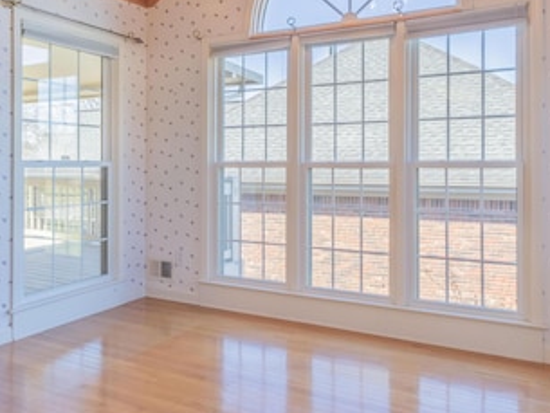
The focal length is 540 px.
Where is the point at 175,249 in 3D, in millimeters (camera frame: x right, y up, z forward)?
(-940, -391, 5002)

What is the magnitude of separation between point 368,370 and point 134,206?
2.61 meters

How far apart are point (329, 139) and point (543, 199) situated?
156cm

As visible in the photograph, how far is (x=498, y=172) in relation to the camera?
3843 millimetres

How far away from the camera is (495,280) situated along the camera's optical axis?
3.90 metres

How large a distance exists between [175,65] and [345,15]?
1643 mm

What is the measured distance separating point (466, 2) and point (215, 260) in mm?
2877

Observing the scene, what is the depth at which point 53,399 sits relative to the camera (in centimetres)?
295

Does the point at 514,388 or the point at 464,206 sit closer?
the point at 514,388

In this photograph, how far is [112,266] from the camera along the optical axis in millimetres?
4823

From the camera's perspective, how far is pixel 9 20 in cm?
368

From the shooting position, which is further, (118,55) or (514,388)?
(118,55)

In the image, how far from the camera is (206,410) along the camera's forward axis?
2897 mm

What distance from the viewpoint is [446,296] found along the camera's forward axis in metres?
4.05

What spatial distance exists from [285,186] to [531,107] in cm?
188

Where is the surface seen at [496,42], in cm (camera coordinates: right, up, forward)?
(151, 114, 376)

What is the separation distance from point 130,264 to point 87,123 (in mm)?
1366

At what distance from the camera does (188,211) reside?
489cm

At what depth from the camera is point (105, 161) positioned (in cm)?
470

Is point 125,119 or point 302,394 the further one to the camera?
point 125,119

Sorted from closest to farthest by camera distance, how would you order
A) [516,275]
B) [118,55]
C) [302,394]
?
[302,394]
[516,275]
[118,55]

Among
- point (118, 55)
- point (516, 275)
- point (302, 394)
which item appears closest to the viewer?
point (302, 394)

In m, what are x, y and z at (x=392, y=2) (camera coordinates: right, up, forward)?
(0.86, 1.53, 3.99)
